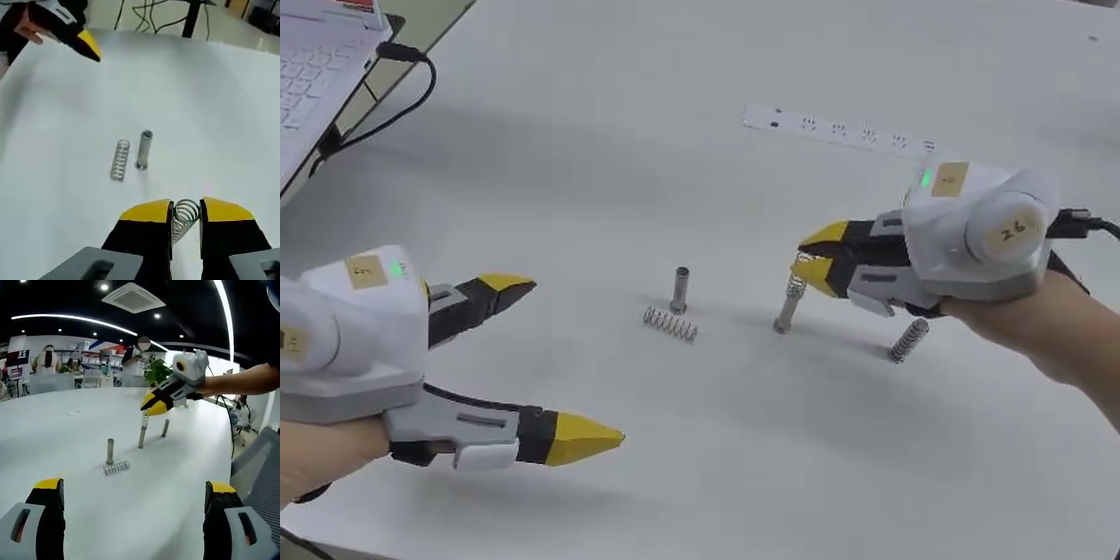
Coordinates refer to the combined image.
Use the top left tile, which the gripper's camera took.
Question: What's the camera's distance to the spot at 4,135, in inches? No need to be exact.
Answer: 10 in

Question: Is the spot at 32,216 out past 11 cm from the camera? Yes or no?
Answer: yes

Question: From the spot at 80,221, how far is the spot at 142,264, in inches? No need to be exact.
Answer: 6 in

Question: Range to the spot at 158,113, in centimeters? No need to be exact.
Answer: 33 cm

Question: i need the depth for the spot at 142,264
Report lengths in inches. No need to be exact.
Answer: 2 in

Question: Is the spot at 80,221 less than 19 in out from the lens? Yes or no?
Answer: yes

